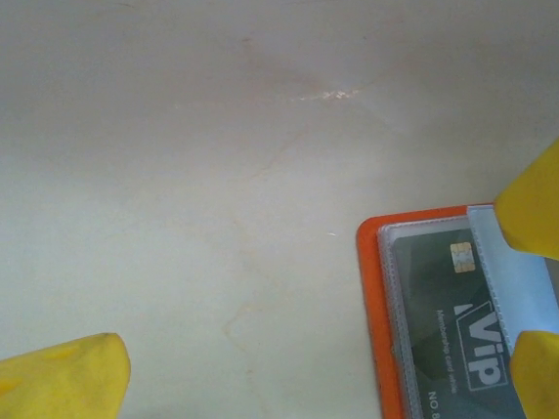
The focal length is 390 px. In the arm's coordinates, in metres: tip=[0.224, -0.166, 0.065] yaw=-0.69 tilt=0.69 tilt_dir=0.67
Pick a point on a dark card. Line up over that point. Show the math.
Dark card: at (454, 343)
Going straight down, the gripper lands at: (295, 333)
Gap right in the image ≈ 0.060 m
Gap up in the image ≈ -0.005 m
Image right, in the arm's axes = (cos(yaw), sin(yaw)) = (cos(-0.69), sin(-0.69)) = (0.771, -0.637)
Image up, in the arm's axes = (-sin(yaw), cos(yaw)) = (0.637, 0.771)
Move = gap right × image right + gap up × image up = 0.060 × (0.771, -0.637) + (-0.005) × (0.637, 0.771) = (0.043, -0.042) m
New position = tip + move = (0.224, -0.166) + (0.043, -0.042) = (0.267, -0.208) m
Length of the move = √(0.043² + (-0.042)²) = 0.060 m
Lined up to begin with (within 0.02 m)? 0.060 ≥ 0.02, so no
